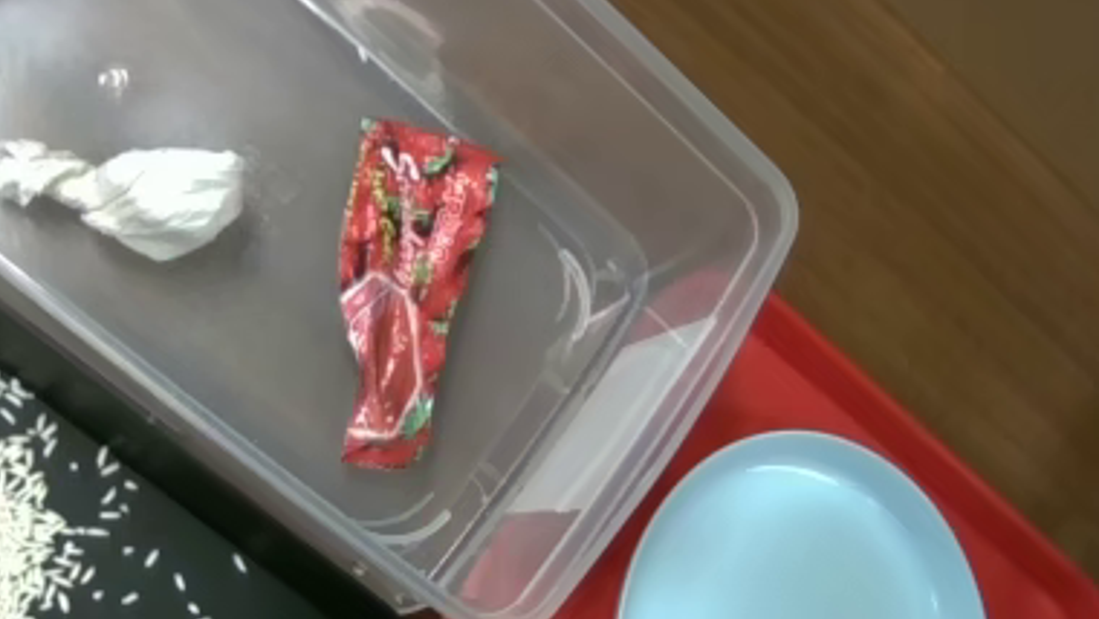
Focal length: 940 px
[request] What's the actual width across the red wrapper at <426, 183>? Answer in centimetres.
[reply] 4.4 cm
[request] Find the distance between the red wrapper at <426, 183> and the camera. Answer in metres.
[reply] 0.363 m
